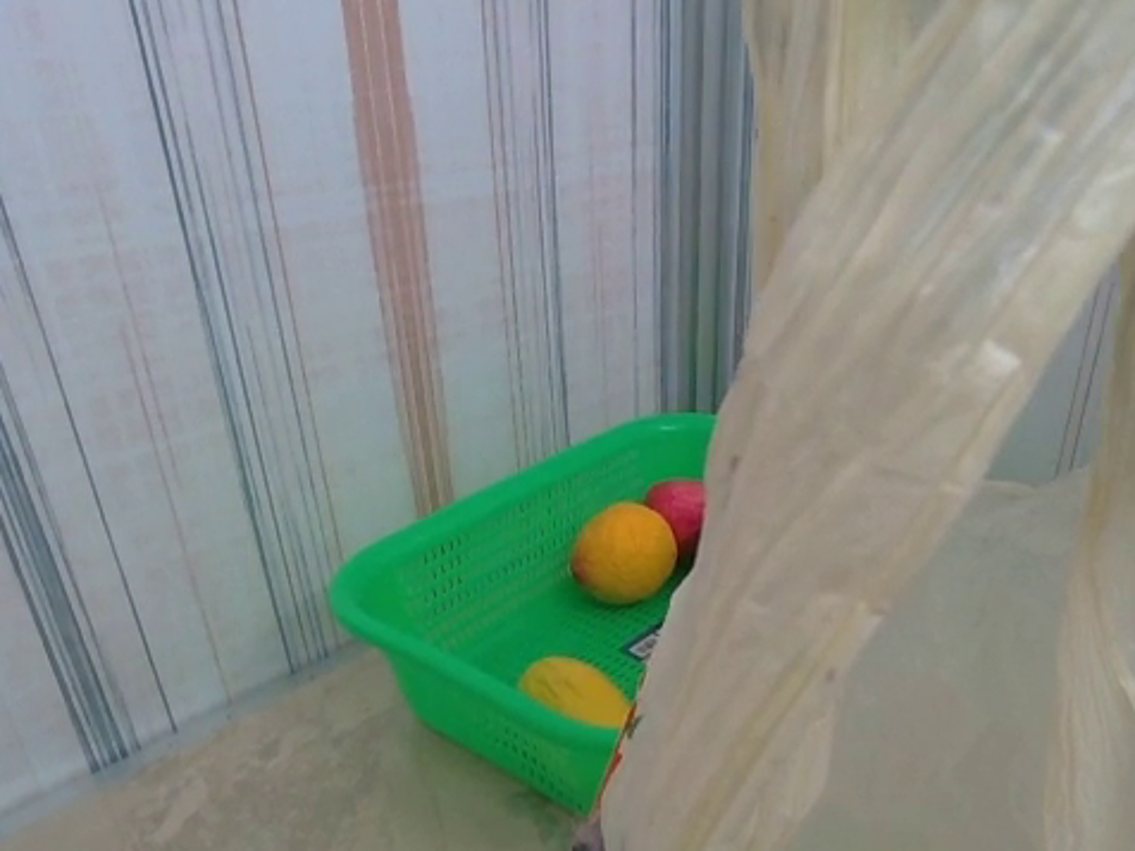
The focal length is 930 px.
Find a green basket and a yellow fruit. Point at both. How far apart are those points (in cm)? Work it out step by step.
Green basket: pixel (468, 594), depth: about 63.0 cm
Yellow fruit: pixel (628, 551), depth: about 64.7 cm
Difference across the image: about 11.2 cm
Depth difference = 64.7 - 63.0 = 1.7 cm
Total distance = sqrt(difference across the image^2 + depth difference^2) = sqrt(11.2^2 + 1.7^2) = 11.3 cm
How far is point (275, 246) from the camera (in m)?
0.561
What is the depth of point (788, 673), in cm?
7.8
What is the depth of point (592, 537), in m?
0.658
